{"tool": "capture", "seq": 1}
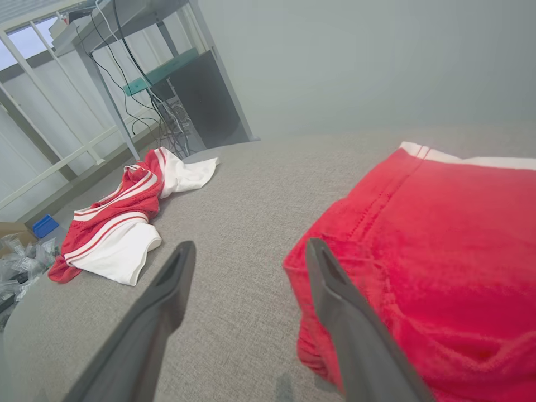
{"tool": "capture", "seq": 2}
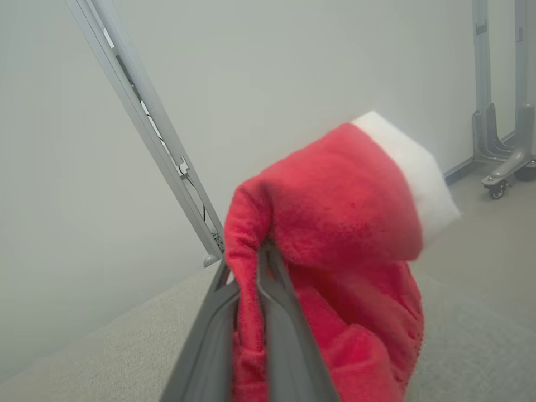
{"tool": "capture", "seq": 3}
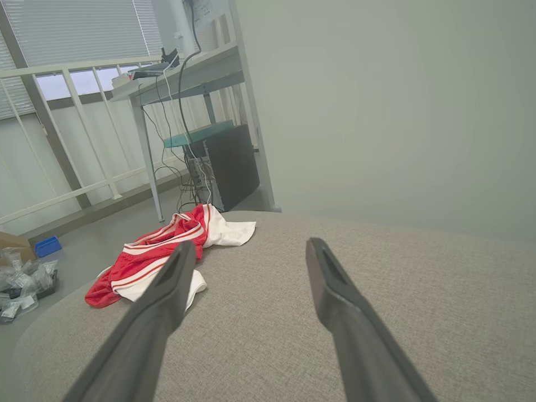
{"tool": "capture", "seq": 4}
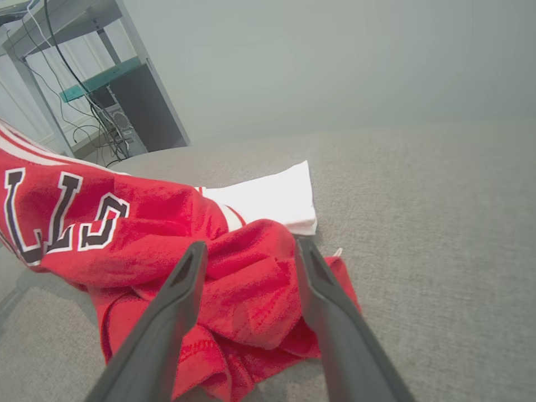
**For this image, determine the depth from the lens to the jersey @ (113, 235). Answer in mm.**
153

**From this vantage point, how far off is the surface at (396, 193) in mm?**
225

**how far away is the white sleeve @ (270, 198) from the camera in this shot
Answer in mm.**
260

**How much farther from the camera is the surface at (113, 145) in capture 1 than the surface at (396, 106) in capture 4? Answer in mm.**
1766

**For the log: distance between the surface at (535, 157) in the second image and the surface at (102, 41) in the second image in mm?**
1190

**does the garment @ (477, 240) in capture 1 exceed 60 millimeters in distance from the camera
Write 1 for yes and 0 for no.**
1

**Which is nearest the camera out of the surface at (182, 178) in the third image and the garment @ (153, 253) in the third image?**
garment @ (153, 253) in the third image

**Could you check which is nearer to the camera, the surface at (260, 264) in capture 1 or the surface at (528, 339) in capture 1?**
surface at (528, 339) in capture 1

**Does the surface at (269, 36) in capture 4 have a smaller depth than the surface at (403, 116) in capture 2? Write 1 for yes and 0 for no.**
1

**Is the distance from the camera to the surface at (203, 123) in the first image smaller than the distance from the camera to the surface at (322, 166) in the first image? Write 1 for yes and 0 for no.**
0

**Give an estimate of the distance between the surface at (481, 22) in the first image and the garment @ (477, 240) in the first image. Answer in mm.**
508

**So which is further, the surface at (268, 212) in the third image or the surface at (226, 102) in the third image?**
surface at (226, 102) in the third image

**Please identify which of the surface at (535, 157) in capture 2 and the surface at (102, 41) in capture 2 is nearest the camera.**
surface at (102, 41) in capture 2

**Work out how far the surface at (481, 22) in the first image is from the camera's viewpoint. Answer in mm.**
455

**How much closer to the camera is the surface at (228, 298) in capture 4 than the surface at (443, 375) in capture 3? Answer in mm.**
62

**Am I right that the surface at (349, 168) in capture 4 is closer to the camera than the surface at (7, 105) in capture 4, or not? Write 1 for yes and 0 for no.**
1

